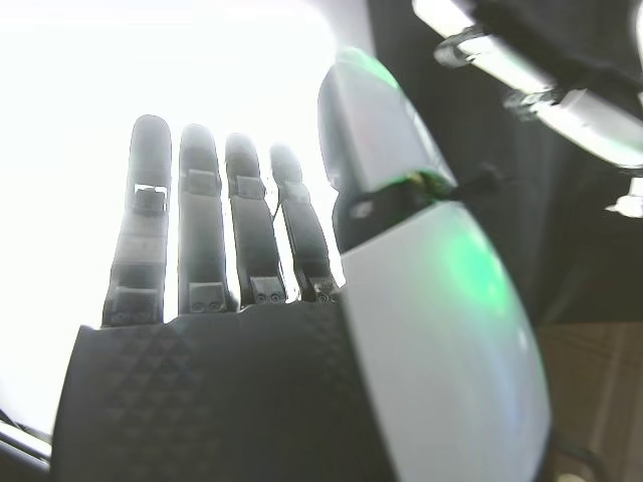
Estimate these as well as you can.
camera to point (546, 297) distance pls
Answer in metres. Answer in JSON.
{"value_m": 0.978}
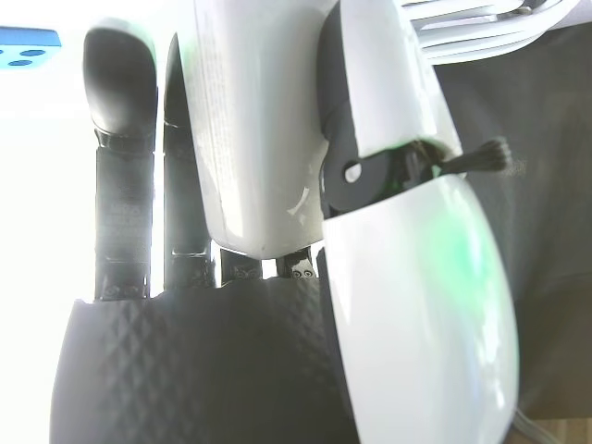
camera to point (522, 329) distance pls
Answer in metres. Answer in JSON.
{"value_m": 0.736}
